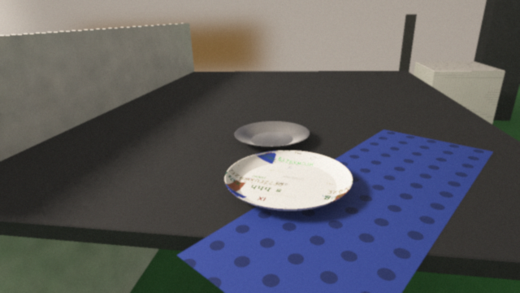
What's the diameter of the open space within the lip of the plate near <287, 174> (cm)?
21.1
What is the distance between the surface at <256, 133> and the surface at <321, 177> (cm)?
26.8
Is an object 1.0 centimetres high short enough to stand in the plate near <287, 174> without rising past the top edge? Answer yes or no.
yes
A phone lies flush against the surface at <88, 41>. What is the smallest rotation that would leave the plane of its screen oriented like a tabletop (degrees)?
90
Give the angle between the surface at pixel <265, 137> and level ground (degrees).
0
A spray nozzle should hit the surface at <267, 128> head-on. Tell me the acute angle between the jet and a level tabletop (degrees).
67
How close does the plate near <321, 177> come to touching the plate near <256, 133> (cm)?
2.9
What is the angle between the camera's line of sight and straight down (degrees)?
68
